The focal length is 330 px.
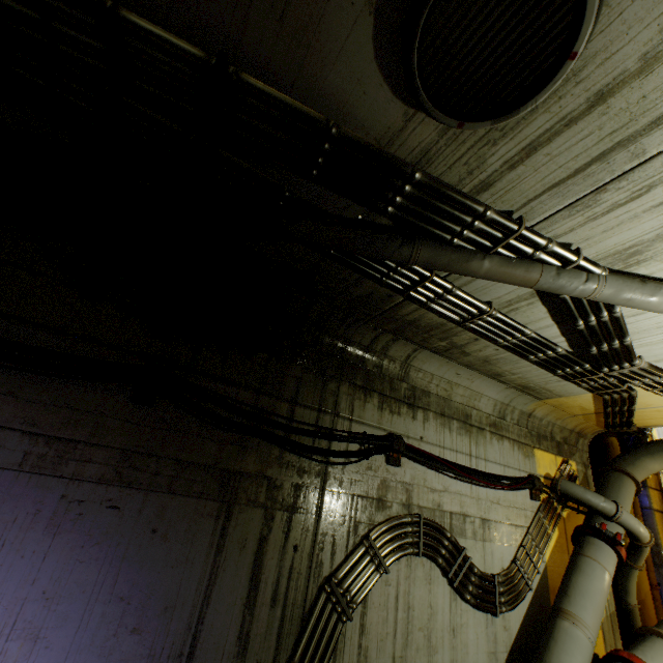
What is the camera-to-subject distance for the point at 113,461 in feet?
9.37

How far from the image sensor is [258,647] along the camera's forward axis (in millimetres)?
2963

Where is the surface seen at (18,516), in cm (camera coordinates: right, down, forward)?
(-234, 138, 247)

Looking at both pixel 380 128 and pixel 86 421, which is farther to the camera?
pixel 86 421

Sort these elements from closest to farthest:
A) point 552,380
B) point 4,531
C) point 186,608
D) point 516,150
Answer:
point 516,150 < point 4,531 < point 186,608 < point 552,380

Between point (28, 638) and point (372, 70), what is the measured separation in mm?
4280

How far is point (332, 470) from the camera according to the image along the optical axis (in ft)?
12.6

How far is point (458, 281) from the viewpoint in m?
3.24

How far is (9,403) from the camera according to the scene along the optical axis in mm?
2643

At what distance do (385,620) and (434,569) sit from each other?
0.87m

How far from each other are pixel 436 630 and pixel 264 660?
6.96ft

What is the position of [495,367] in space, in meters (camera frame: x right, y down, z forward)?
(2.40, 0.52, 4.84)

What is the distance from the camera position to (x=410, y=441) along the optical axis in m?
4.56

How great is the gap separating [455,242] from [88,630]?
4036mm

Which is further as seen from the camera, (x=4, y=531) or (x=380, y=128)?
(x=4, y=531)

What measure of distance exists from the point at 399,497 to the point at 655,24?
444 cm

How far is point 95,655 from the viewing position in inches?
96.5

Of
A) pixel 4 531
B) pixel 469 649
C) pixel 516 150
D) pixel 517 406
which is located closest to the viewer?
pixel 516 150

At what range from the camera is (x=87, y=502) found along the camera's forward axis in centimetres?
269

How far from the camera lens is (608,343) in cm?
356

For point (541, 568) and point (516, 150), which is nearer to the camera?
point (516, 150)

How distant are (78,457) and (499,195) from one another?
3869mm

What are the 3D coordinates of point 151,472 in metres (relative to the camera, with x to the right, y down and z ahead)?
(-1.61, 1.27, 2.97)
